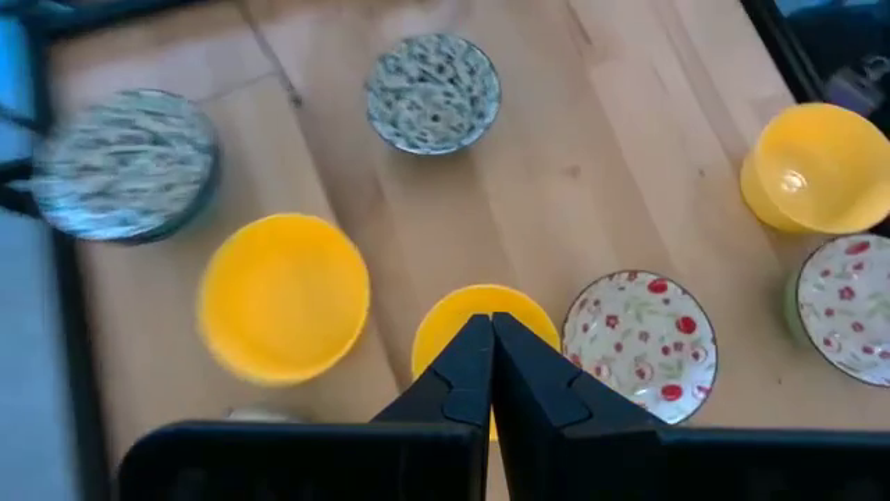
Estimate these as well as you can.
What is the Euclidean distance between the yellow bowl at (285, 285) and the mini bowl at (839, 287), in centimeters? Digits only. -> 46.2
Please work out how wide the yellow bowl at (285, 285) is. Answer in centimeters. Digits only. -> 12.4
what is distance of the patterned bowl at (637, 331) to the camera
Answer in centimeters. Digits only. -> 37.3
